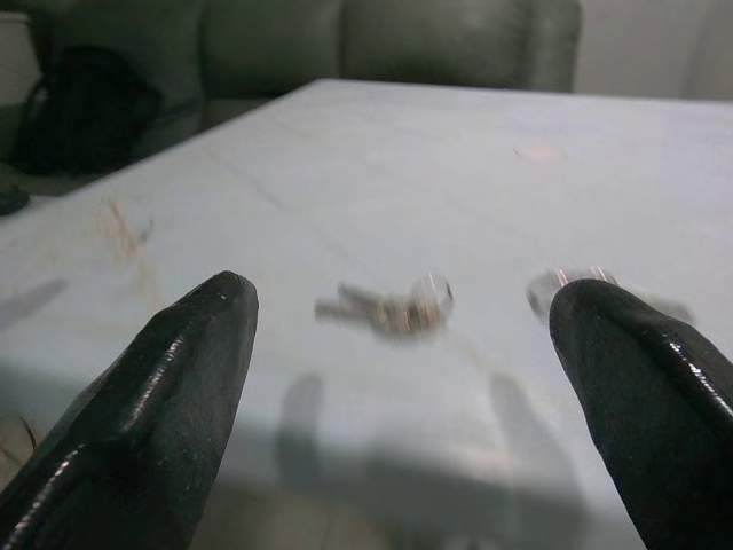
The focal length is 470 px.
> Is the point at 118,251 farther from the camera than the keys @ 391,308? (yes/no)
Yes.
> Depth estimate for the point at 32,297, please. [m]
0.261 m.
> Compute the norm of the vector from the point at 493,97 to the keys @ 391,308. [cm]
66.4 cm.
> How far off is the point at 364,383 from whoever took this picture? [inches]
7.9 in.
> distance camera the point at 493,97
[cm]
79.5 cm.
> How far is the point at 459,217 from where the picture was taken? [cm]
35.5 cm.
